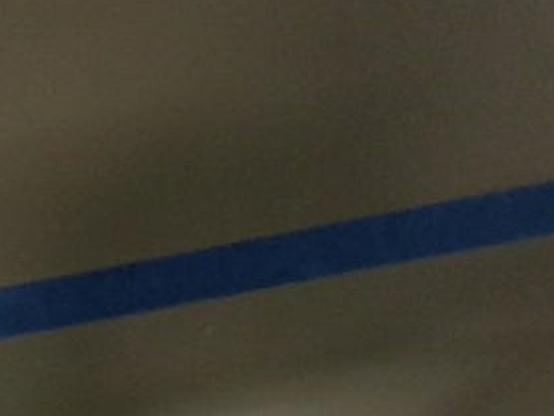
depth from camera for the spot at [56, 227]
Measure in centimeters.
18.1

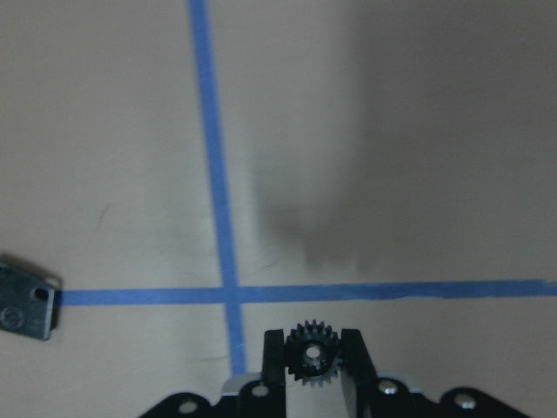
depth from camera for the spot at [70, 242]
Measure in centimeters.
23.8

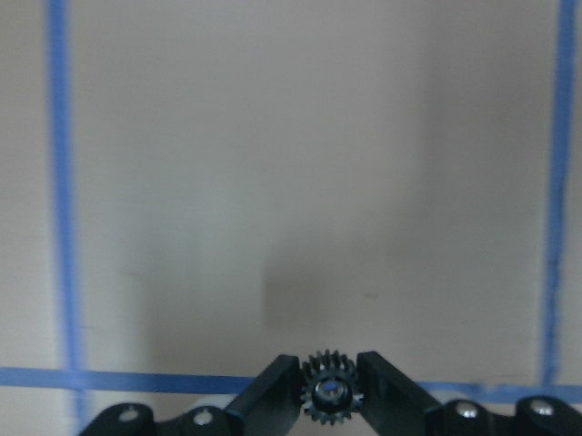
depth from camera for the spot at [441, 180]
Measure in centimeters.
20.9

